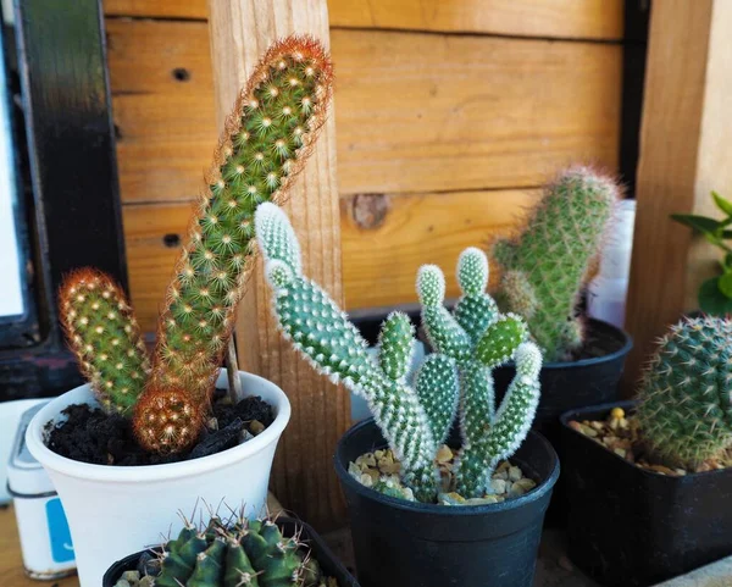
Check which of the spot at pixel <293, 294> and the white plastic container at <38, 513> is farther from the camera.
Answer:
The white plastic container at <38, 513> is further away.
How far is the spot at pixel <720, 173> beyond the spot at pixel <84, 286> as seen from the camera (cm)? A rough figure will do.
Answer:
by 14 cm
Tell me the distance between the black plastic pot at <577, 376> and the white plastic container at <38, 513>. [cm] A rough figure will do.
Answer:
Around 27 cm, point to point.
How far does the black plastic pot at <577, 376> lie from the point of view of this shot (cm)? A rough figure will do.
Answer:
48 cm.
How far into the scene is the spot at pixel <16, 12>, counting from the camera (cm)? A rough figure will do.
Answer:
Depth: 45 cm.
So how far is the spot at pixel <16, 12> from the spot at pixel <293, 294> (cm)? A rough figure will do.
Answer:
Looks like 22 cm.
